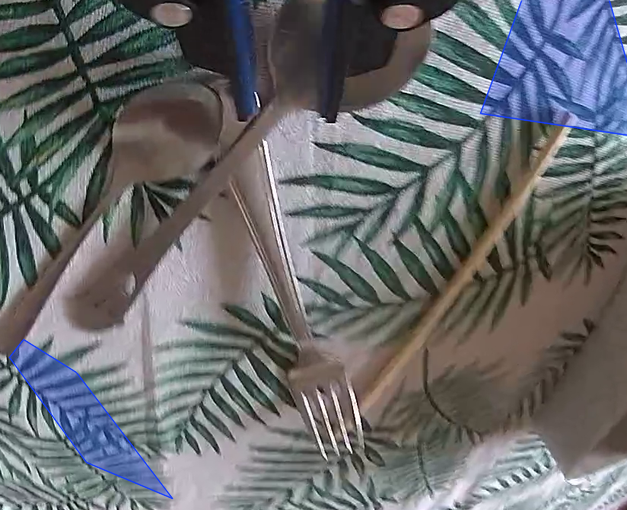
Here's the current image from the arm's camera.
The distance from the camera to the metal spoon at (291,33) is 11.8 cm.
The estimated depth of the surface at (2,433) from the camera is 19.3 cm.
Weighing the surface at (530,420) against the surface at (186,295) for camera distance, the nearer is the surface at (186,295).
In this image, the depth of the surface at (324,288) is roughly 18.0 cm.
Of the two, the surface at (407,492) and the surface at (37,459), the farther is the surface at (407,492).
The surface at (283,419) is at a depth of 22.2 cm.
